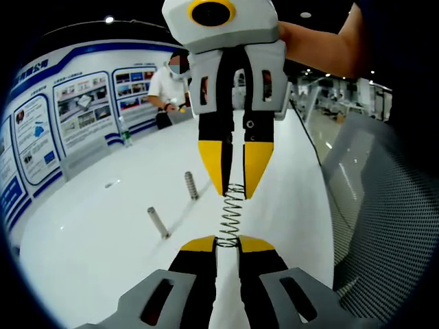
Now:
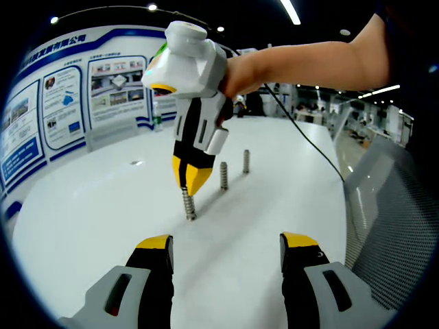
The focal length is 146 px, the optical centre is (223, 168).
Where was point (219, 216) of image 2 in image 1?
[193, 229]
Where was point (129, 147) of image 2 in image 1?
[103, 168]
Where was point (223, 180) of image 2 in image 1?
[192, 190]
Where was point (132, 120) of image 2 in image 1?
[102, 139]
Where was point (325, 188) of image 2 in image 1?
[302, 176]
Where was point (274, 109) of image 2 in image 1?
[241, 101]
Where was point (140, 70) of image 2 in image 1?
[104, 86]
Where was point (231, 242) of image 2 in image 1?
hidden
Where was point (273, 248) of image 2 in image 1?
hidden
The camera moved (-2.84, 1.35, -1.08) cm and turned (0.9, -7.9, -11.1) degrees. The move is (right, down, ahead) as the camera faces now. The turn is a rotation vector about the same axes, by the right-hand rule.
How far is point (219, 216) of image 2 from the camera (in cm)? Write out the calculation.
In image 1: (193, 229)
Lens distortion: too large to triangulate
Depth by eye: about 22.2 cm
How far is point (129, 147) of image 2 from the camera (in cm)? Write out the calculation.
In image 1: (103, 168)
Lens distortion: too large to triangulate
Depth by eye: about 63.5 cm
